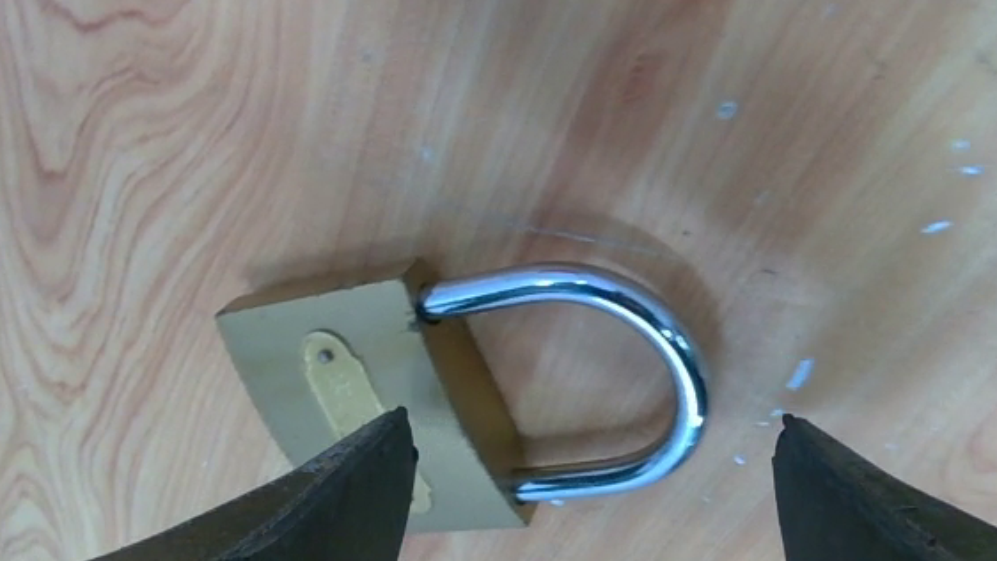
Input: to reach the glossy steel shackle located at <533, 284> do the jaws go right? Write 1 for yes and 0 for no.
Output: 0
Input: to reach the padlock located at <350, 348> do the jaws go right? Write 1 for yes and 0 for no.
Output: 0
